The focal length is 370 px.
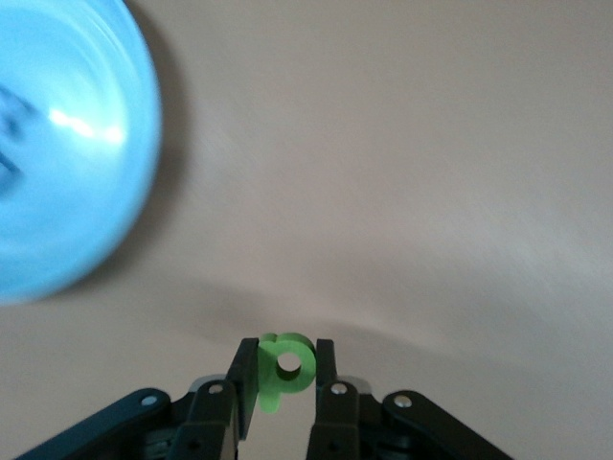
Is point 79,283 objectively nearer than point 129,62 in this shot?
No

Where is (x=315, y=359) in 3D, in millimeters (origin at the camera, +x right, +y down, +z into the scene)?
(2, 51, 149)

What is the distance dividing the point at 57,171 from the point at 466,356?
0.854 feet

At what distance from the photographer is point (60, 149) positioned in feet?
0.69

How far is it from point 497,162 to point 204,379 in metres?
0.21

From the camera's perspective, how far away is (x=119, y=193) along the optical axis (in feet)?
0.66

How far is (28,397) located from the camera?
22.4cm

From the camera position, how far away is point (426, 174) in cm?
21.0

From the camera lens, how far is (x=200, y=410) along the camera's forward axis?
10.4 centimetres

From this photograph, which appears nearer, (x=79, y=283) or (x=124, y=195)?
(x=124, y=195)

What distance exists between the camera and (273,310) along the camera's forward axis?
0.712ft

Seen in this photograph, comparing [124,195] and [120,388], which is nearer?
[124,195]

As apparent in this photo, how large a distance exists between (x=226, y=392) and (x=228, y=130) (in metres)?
0.15

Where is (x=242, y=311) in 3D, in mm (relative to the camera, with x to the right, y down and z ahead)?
(-39, 46, 218)

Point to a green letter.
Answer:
[284, 368]

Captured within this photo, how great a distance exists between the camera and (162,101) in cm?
21.1

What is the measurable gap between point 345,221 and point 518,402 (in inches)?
5.81

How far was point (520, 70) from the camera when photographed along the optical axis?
0.21 m
